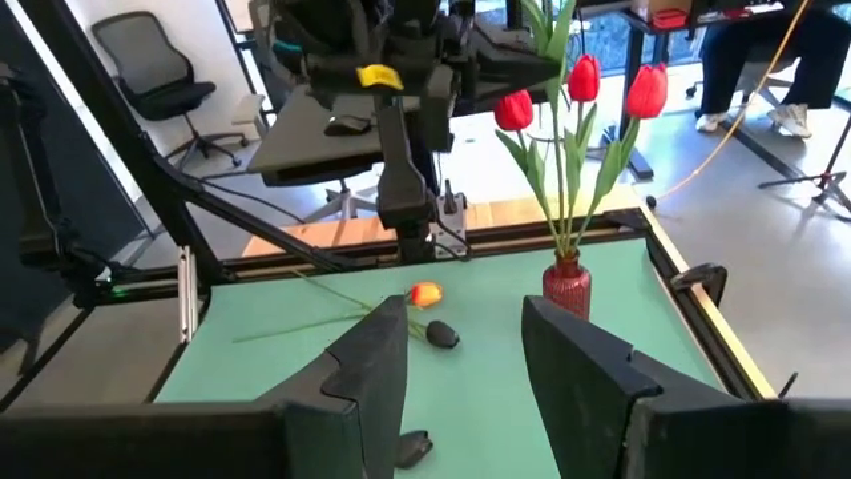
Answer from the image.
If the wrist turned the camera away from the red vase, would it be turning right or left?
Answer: left
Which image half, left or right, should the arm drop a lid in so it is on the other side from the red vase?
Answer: left
